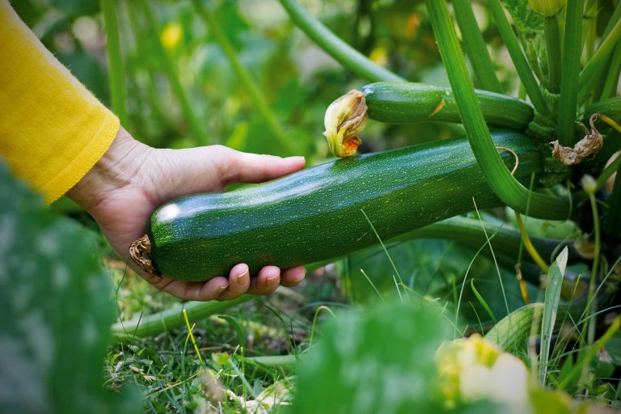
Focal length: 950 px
| the smaller zucchini at 439,104 maximum length (centimetres) | 12.8 |
| true width of the zucchini at 324,208 (centimetres) | 6.7 |
| required jaw opening for the smaller zucchini at 439,104 (centimetres) | 2.6 |
